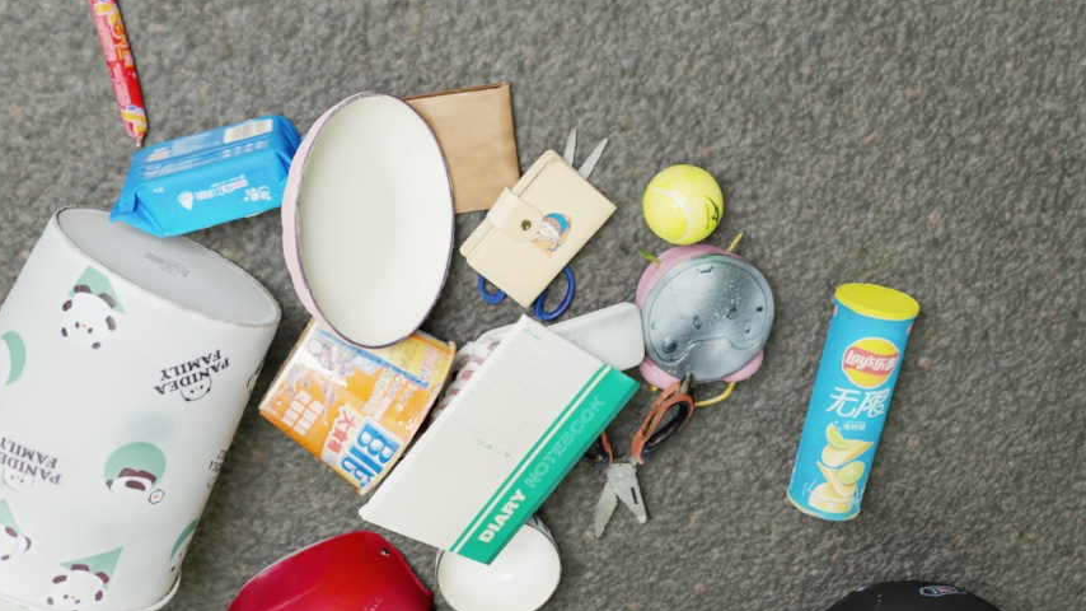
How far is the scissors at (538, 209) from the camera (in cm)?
98.9
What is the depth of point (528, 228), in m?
0.955
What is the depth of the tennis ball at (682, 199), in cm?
96.5
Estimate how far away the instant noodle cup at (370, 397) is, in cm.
96.7
